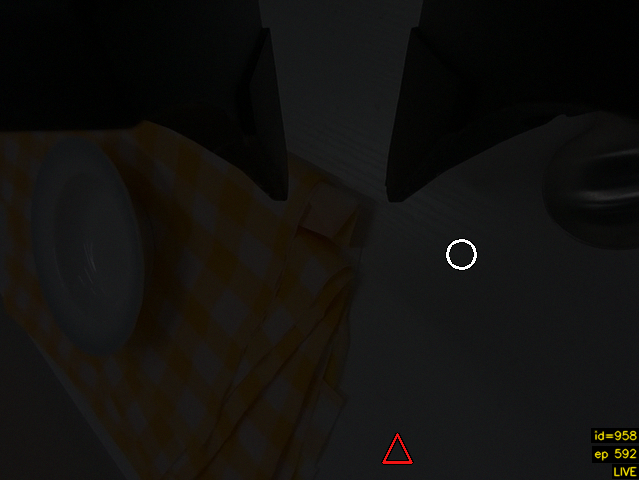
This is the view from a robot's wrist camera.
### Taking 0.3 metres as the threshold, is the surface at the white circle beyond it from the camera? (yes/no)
no

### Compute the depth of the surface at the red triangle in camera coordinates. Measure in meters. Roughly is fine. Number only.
0.22

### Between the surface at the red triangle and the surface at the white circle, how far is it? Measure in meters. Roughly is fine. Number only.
0.12

